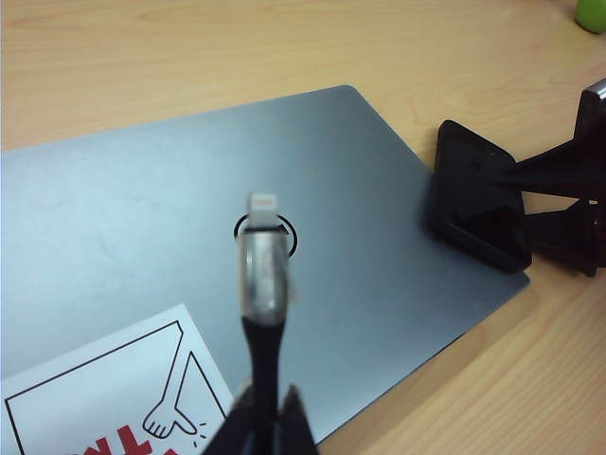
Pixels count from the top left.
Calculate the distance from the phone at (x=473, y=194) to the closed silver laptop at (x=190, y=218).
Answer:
My estimate is 8.4in.
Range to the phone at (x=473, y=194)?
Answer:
I'd say 13.1in.
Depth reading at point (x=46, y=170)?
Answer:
Its depth is about 9.9in.
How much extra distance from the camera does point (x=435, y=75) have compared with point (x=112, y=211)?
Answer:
The gap is 9.5in.
